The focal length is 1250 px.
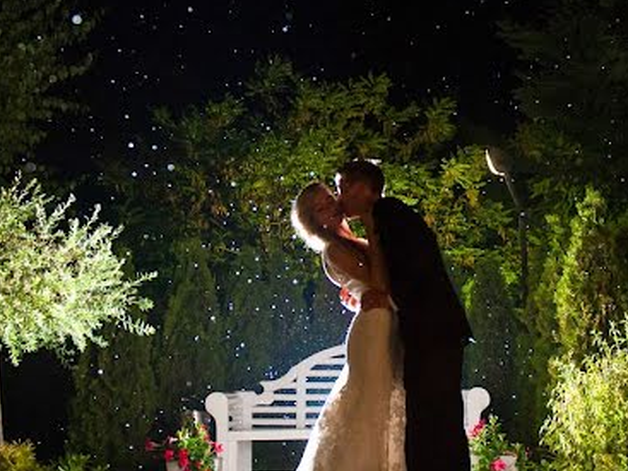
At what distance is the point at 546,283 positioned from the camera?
35.6 ft

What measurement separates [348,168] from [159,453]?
6.28 m

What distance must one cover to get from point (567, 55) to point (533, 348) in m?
2.81

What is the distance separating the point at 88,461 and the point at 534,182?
5196mm

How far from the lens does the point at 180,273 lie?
12.1 metres

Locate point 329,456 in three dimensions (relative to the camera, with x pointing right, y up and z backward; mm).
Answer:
(74, -1017, -5805)

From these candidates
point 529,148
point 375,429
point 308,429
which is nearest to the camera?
point 375,429

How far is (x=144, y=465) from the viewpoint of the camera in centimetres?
1165

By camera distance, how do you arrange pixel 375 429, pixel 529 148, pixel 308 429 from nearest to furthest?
pixel 375 429
pixel 308 429
pixel 529 148

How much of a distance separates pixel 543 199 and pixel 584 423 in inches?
163

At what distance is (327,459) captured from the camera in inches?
228

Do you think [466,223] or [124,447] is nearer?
[124,447]

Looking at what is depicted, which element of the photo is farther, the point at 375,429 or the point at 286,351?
the point at 286,351

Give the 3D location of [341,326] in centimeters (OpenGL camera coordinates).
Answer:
(28, -91, -1256)

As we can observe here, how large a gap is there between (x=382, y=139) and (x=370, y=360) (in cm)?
827

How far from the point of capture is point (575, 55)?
11599 millimetres

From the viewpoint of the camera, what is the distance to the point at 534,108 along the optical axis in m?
11.8

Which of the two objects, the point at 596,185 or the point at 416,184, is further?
the point at 416,184

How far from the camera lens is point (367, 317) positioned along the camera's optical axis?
5.78 meters

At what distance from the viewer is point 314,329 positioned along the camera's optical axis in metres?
12.5

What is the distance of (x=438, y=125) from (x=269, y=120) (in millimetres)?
2101

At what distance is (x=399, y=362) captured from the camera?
5.84m

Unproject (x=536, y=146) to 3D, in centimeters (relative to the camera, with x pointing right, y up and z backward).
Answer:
(231, 92, -1280)
